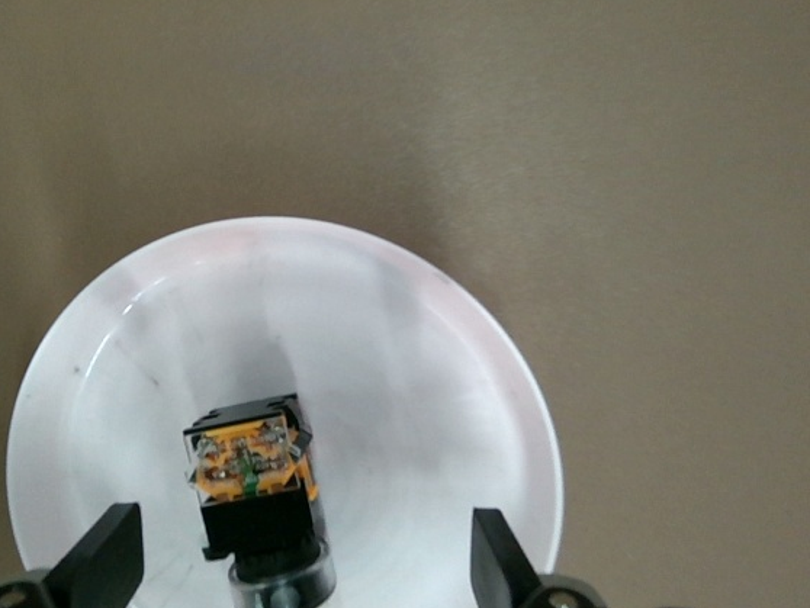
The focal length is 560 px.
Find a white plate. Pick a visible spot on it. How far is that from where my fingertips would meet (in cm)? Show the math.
Where the fingertips would meet: pixel (312, 521), depth: about 16.4 cm
White plate: pixel (250, 308), depth: about 18.9 cm
Ahead = object depth - fingertip depth = 18.9 - 16.4 = 2.5 cm
Right of the fingertips: about -2.2 cm
Down from the fingertips: about -6.3 cm
Straight-line distance = sqrt(ahead^2 + right^2 + down^2) = sqrt(2.5^2 + (-2.2)^2 + (-6.3)^2) = 7.1 cm
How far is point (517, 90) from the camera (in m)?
0.182
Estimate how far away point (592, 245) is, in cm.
18.6
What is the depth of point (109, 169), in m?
0.194
